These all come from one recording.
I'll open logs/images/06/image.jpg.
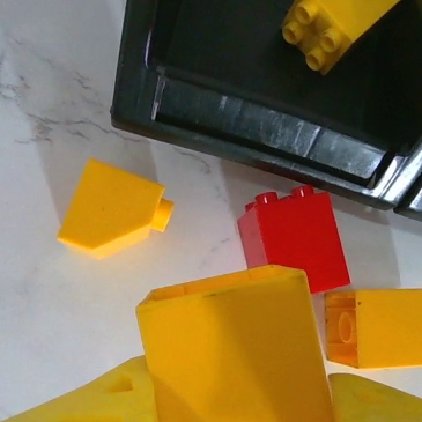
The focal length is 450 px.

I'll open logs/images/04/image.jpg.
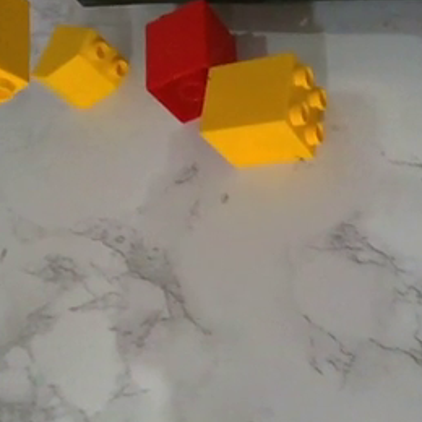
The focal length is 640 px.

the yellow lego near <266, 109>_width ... 5 centimeters
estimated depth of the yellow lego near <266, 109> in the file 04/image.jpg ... 25 centimeters
